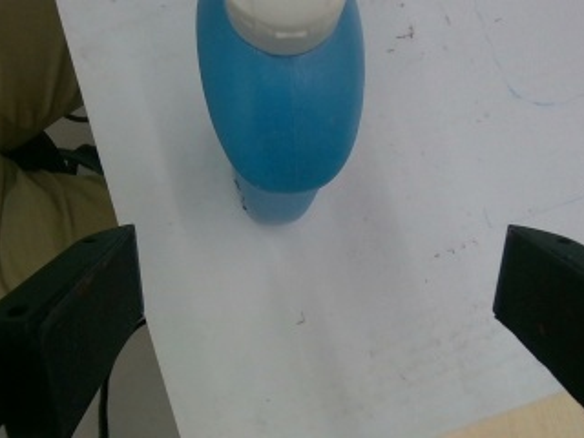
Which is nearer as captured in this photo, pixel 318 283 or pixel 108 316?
pixel 108 316

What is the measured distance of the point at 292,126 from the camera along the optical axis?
119mm

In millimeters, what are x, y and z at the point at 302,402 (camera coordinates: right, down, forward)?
(7, 124, 268)

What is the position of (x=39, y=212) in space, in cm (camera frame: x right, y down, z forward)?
(-25.4, -0.6, 38.9)

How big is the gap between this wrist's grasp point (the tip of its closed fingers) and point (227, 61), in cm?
5.8

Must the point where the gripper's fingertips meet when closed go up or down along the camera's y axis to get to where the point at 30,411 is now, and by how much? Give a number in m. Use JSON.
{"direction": "down", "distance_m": 0.024}

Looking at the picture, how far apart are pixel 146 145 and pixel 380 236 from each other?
178 mm

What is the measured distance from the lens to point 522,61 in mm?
302

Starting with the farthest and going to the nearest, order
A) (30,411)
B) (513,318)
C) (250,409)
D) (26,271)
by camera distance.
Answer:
1. (26,271)
2. (250,409)
3. (513,318)
4. (30,411)

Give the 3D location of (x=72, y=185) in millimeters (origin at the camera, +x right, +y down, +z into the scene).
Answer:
(-235, -36, 415)

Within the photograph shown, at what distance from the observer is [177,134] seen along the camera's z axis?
0.281 meters

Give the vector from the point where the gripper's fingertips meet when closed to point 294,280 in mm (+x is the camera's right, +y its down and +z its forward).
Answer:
(-4, 36, 164)

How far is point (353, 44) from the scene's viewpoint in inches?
4.71

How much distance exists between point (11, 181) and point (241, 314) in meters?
0.311

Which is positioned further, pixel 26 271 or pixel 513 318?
pixel 26 271

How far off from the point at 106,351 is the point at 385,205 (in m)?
0.235

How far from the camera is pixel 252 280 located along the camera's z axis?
275 millimetres

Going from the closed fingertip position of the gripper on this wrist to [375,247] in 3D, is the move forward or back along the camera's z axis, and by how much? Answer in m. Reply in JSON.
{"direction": "forward", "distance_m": 0.170}

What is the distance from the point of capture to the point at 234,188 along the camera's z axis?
28.0cm

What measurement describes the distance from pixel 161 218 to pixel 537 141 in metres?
0.280

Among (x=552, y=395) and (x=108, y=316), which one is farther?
(x=552, y=395)

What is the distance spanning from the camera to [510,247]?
9.3 centimetres

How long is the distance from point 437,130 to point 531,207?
0.291ft

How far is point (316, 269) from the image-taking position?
27.8cm

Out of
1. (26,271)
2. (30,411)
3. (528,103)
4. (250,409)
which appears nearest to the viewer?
(30,411)

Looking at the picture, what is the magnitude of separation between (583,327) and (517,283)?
0.059 feet

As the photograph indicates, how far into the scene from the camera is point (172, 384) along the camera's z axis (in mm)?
264
